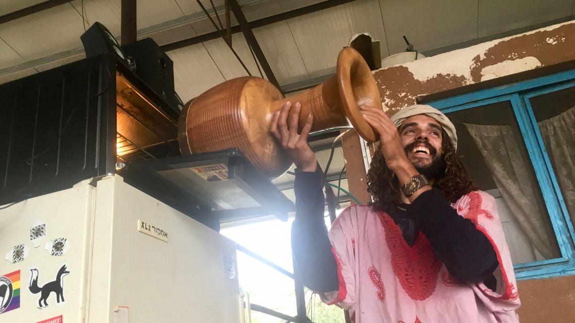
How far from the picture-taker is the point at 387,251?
3.38 feet

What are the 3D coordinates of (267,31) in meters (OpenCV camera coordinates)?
(-0.12, -0.81, 2.58)

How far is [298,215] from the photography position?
1.04m

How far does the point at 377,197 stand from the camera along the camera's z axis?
1162mm

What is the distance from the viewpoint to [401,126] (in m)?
1.19

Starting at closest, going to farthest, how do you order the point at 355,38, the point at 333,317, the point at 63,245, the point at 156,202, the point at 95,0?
the point at 63,245 < the point at 156,202 < the point at 355,38 < the point at 95,0 < the point at 333,317

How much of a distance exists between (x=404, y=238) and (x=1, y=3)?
8.30 ft

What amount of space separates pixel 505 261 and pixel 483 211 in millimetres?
117

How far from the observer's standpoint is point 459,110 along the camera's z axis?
5.57 ft

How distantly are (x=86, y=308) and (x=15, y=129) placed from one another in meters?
0.44

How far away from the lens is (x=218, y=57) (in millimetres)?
2754

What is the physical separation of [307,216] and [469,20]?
2.12 meters

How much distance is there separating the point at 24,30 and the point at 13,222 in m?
2.32

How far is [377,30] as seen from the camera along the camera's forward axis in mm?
2590

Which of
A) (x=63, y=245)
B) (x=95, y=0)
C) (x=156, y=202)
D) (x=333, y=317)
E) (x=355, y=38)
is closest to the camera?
(x=63, y=245)

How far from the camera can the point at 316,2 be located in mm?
2416

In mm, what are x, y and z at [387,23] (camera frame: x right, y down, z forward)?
(615, -845, 2535)

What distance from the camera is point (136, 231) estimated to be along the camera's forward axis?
707 mm

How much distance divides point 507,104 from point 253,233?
3.78 m

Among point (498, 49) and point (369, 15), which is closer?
point (498, 49)

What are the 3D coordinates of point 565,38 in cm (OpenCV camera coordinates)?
(107, -47, 159)

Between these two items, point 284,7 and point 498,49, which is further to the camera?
point 284,7

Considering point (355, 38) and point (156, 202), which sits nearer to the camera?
point (156, 202)
